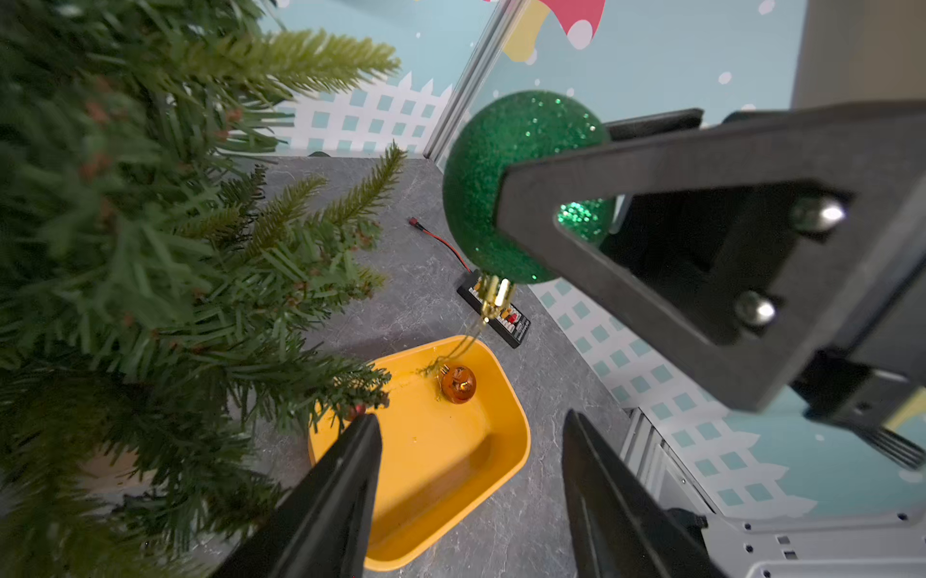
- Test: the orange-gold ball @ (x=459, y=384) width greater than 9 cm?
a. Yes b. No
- b
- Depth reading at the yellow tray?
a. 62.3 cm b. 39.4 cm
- b
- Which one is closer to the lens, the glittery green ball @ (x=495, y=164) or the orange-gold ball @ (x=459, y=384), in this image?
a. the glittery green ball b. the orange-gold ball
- a
